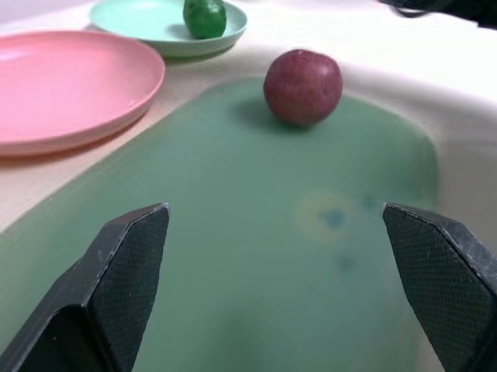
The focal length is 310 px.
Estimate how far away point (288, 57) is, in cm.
22.9
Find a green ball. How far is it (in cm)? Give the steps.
Location: (205, 17)
Endpoints: (184, 19), (226, 19)
Apparent span = 226 - 184 = 42 px
Actual span: about 5.1 cm
Distance = focal length * actual span / apparent span = 310 * 5.1 / 42 = 37.6 cm
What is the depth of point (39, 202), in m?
0.189
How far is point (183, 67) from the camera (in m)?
0.335
